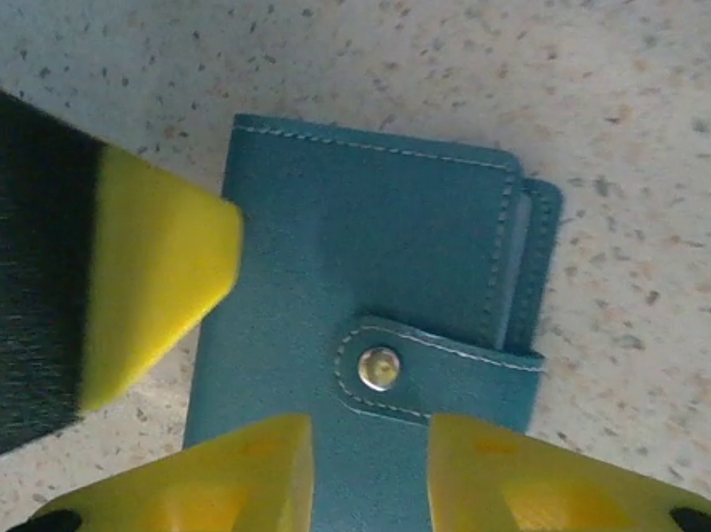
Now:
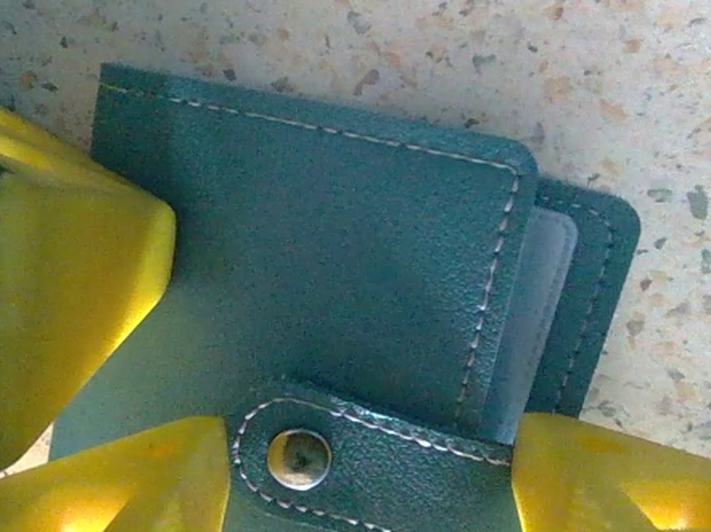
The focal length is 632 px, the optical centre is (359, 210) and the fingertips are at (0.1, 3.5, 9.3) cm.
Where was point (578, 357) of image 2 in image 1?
[533, 293]
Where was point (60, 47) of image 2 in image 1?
[191, 109]
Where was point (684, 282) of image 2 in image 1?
[599, 238]
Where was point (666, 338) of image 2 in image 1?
[593, 277]
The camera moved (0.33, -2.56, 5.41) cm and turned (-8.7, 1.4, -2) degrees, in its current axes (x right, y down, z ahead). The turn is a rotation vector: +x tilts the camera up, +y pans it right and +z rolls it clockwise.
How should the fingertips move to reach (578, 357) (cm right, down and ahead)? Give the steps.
Same point in image 1: (533, 293)
Lens distortion: small
Corrected for the turn = (533, 293) rotated by (8.7, -1.4, 2) degrees = (514, 202)
Shift in y = 202 - 357 = -155 px
Pixels from centre = 202 - 210 = -8 px
Depth = (focal length * move down - pixels from centre * move ahead) / shift = (632 * (-2.56) - (-8) * 5.41) / (-155) = (-1617.92 - (-43.28)) / (-155) = -1574.64 / (-155) = 10.2 cm
Right of the camera = (x - centre x) * depth / focal length = (578 - 359) * 10.2 / 632 = 3.5 cm
Down from the camera = (y - centre y) * depth / focal length = (357 - 210) * 10.2 / 632 = 2.4 cm
From the fingertips = (right, down, depth) - fingertips = (3.5, 2.4, 10.2) - (0.1, 3.5, 9.3) = (3.4, -1.1, 0.9) cm
Would closing now pinch that exact spot? maybe
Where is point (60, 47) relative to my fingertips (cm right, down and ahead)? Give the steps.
Same point in image 1: (191, 109)
Lens distortion: small
Corrected for the turn = (191, 109) rotated by (8.7, -1.4, 2) degrees = (173, 0)
Shift in x = 173 - 60 = 113 px
Pixels from centre = 173 - 359 = -186 px
Depth = (focal length * move right - pixels from centre * move ahead) / shift = (632 * 0.33 - (-186) * 5.41) / 113 = (208.56 - (-1006.26)) / 113 = 1214.82 / 113 = 10.8 cm
Right of the camera = (x - centre x) * depth / focal length = (60 - 359) * 10.8 / 632 = -5.1 cm
Down from the camera = (y - centre y) * depth / focal length = (47 - 210) * 10.8 / 632 = -2.8 cm
From the fingertips = (right, down, depth) - fingertips = (-5.1, -2.8, 10.8) - (0.1, 3.5, 9.3) = (-5.2, -6.3, 1.5) cm
Would closing now pinch that exact spot? no
